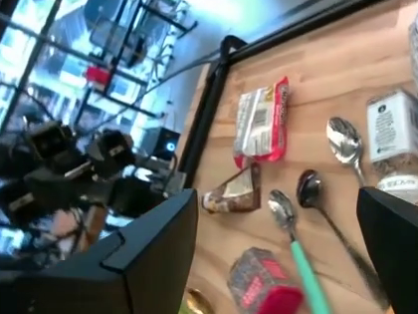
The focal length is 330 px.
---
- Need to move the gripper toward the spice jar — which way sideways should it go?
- right
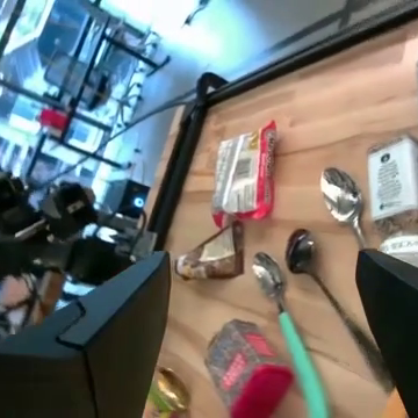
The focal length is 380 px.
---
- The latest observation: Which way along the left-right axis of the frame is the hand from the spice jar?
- left
